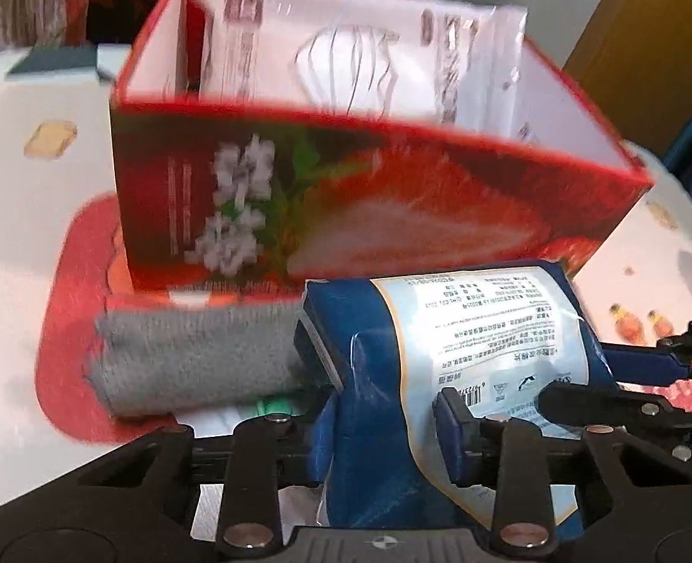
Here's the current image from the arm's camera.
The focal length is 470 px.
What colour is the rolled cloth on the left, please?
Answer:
It is grey.
I need to know which is nearer the camera, the spot at pixel (298, 83) or the rolled grey knitted cloth @ (193, 358). Answer in JSON.
Answer:
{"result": "rolled grey knitted cloth @ (193, 358)"}
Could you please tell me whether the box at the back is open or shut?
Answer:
The box is open at the top.
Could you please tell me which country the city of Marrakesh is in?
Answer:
Marrakesh is in Morocco.
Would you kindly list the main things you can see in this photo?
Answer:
I can see a box with a packet inside it, a packet with a printed label, a rolled cloth, a patterned table surface and parts of a gripper.
The spot at pixel (354, 19) is how far from the camera? I need it in centimeters. Answer in JSON.
Answer:
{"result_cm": 33.2}
At what distance from the camera does the spot at pixel (75, 129) appear? I need it in centimeters. Answer in JSON.
Answer:
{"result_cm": 33.5}
